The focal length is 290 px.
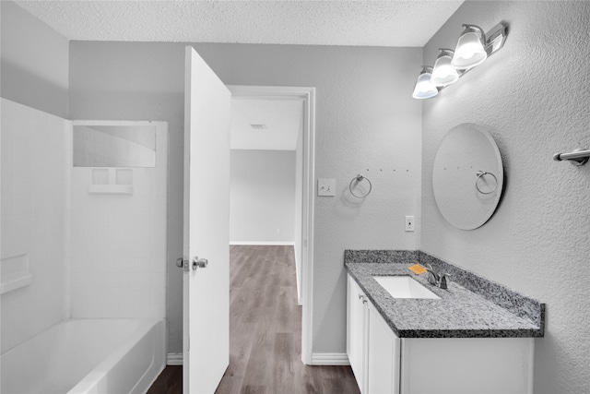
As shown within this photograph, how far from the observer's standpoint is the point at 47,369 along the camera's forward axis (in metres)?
1.77

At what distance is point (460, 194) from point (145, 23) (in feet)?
7.16

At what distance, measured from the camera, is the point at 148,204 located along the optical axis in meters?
2.05

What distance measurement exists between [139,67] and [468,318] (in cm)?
247

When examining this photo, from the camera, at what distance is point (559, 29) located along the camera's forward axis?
1.04 meters

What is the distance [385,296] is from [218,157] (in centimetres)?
124

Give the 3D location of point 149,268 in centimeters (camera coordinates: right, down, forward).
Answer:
(-104, 51, 205)

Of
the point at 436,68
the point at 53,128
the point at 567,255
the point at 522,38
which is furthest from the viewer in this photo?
the point at 53,128

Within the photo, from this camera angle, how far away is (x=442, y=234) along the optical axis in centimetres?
181

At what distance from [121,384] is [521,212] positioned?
2.14 meters

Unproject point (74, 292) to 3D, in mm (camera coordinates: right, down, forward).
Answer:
(-1564, 673, 2035)

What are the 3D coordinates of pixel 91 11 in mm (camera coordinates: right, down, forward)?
(-1225, -1116, 1730)

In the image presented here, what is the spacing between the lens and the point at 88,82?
2.05 metres

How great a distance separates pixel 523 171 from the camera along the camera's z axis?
1191 mm

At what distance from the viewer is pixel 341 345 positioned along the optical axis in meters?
2.10

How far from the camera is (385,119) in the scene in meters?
2.08

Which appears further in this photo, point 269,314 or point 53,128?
point 269,314

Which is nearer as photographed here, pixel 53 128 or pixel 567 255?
pixel 567 255

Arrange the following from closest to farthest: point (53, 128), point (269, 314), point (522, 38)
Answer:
point (522, 38) < point (53, 128) < point (269, 314)

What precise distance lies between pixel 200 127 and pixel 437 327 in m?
1.42

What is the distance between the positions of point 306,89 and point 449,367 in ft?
5.87

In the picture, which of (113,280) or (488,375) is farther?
(113,280)

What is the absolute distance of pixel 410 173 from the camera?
2100mm
